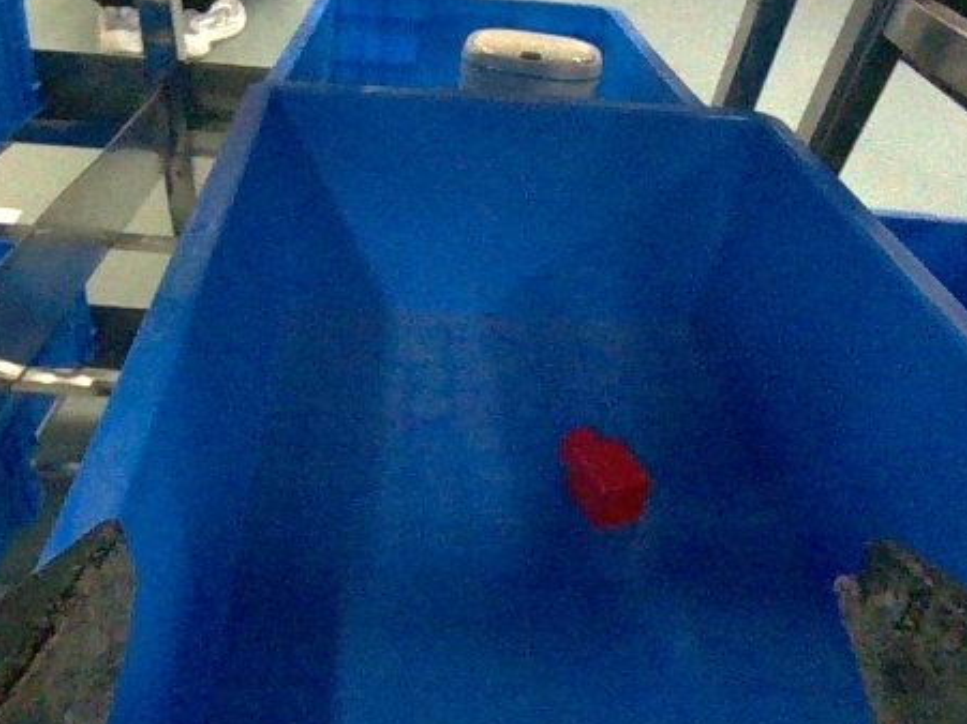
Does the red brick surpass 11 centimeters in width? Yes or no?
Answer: no
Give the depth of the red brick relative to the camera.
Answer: 48.5 centimeters
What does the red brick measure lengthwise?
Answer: 6.4 centimeters
